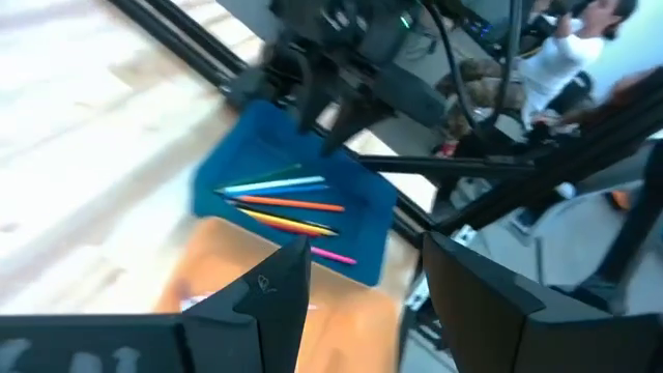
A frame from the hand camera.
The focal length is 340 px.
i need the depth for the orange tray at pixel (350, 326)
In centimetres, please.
43.7 centimeters

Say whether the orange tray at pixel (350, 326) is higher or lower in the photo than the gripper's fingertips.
lower

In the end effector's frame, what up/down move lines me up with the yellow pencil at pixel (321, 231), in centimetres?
16.6 centimeters down

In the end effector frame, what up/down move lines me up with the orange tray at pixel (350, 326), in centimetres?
26.2 centimeters down

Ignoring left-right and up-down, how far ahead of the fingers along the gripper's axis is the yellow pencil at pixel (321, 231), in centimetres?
33.8 centimeters

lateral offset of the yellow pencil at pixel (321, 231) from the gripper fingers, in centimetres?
3.0 centimeters to the left

